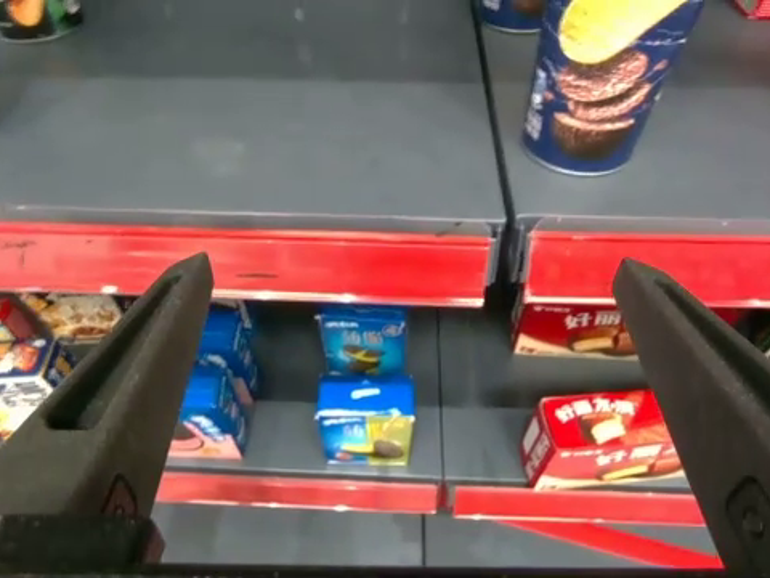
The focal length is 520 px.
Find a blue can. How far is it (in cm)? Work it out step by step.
Position in the image: (611, 40)
Opposite edges: (536, 68), (659, 91)
Apparent size = √((659 - 536)² + (91 - 68)²) = 125 px
Real size ≈ 6.2 cm
Depth = focal length · real size / apparent size = 520 · 6.2 / 125 = 25.8 cm
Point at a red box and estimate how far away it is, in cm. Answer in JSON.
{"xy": [597, 442], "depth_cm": 52.0}
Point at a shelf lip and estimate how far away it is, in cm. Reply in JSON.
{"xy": [743, 272], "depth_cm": 27.4}
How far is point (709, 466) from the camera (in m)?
0.089
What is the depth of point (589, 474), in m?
0.567
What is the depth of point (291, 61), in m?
0.390
